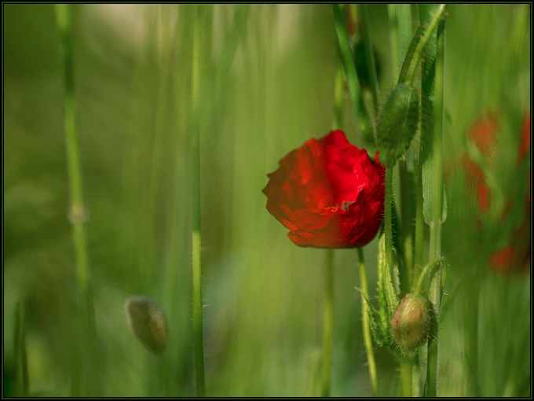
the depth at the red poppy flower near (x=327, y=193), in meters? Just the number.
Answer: 0.247
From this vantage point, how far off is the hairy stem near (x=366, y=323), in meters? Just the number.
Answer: 0.244
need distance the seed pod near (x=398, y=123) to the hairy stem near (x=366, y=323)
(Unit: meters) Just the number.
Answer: 0.063
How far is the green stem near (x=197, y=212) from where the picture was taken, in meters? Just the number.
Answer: 0.230
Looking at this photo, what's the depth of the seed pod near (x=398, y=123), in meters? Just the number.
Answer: 0.218
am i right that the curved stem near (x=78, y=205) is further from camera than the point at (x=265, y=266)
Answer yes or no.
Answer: no
